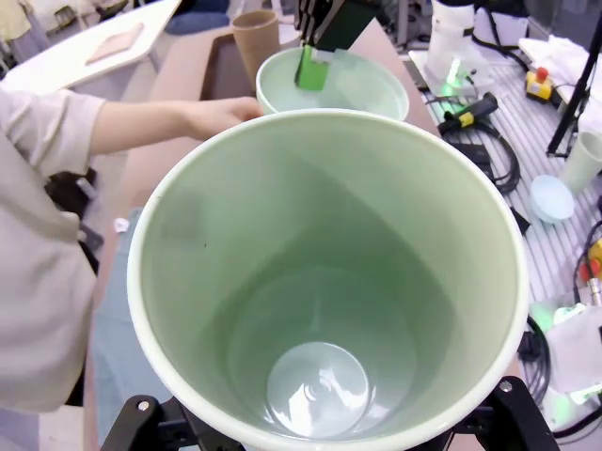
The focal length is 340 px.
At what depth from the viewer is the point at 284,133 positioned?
11.1cm

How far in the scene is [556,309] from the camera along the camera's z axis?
1.632 feet

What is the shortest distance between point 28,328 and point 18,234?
0.424ft

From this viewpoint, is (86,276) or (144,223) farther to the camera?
(86,276)

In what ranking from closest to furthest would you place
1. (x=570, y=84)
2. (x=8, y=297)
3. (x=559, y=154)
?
(x=8, y=297) → (x=559, y=154) → (x=570, y=84)

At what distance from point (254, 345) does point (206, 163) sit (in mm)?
96

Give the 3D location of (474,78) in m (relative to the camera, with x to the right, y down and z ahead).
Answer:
(0.486, -0.429, 0.808)

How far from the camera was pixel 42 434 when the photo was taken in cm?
106.2

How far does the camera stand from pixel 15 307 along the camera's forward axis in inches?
13.01

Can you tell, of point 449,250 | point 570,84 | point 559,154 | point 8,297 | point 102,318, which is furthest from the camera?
point 570,84

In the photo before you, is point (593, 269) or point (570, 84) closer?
point (593, 269)

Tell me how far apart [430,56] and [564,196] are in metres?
0.536

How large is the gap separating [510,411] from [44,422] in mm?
1846

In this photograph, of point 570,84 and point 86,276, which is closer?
point 86,276

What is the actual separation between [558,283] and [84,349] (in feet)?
2.866

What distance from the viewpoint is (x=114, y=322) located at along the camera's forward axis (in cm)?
43.9

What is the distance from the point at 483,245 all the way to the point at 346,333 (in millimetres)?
99

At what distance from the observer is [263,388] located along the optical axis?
167 millimetres

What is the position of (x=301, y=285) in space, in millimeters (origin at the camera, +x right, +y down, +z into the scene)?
(0, 25, 160)

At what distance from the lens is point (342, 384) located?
168 mm

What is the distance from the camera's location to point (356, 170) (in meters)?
0.122

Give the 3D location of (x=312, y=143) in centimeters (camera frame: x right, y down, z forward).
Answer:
(0.4, -3.0, 11.6)

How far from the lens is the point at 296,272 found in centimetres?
15.5
